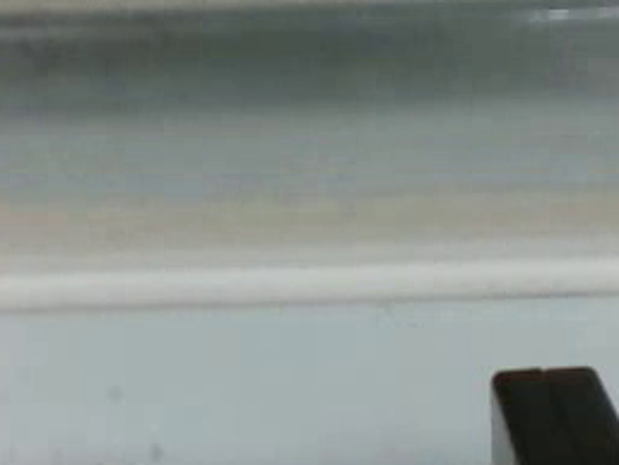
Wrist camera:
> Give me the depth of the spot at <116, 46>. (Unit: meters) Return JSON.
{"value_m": 0.432}
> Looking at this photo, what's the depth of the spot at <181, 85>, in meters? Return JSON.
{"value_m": 0.425}
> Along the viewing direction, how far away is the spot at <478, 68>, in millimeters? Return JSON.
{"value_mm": 421}
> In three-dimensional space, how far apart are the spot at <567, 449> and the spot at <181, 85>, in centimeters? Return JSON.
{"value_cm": 28.2}
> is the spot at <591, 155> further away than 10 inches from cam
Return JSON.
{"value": true}
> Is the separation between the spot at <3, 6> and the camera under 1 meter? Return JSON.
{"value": true}
